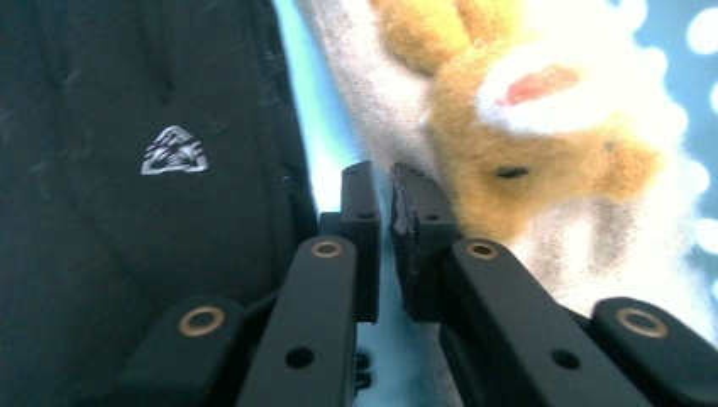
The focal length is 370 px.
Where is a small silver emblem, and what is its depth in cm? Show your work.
Location: (173, 151)
Edge pixels: (171, 126), (174, 170)
Size in pixels = sqrt((174 - 171)^2 + (170 - 126)^2) = 44 px
True size ≈ 1.2 cm
Depth = focal length * true size / size in pixels = 370 * 1.2 / 44 = 10.1 cm
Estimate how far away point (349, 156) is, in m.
0.13
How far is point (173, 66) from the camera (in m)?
0.10
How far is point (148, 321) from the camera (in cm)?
8.7
